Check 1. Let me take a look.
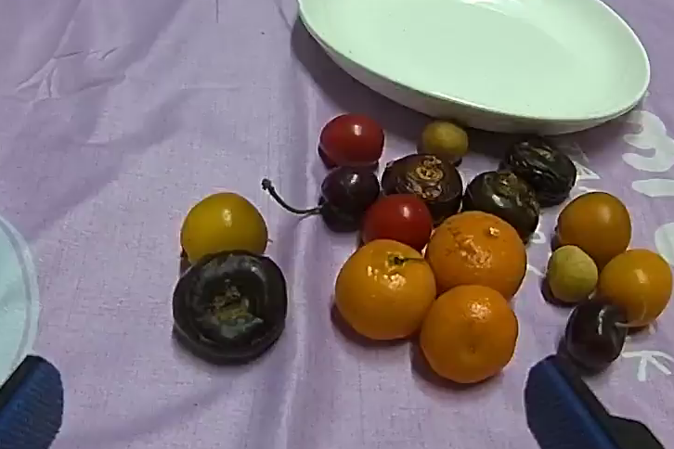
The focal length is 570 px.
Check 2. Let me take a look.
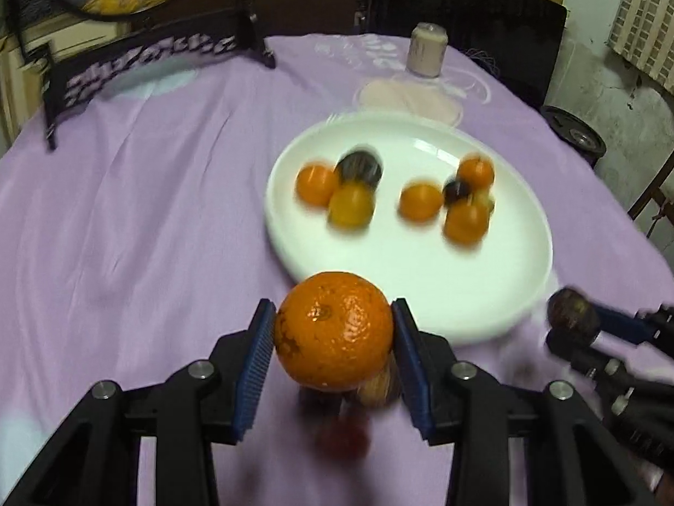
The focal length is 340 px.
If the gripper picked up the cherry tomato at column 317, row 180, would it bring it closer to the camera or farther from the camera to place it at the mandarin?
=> closer
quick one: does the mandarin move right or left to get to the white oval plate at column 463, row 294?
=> right
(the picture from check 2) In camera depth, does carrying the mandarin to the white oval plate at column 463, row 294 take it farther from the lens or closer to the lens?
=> farther
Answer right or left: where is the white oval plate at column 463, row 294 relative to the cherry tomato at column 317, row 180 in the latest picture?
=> right
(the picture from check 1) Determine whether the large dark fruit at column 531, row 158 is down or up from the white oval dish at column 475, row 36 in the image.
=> down
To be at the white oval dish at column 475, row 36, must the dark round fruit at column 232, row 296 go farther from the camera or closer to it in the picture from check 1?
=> farther
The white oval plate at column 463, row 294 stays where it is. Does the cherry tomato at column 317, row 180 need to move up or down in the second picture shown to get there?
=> down
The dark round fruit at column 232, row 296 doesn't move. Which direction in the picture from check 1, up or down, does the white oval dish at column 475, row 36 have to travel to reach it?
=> down
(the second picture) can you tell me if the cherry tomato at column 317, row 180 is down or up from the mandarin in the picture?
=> up
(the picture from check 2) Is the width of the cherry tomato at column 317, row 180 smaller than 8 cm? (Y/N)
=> Y
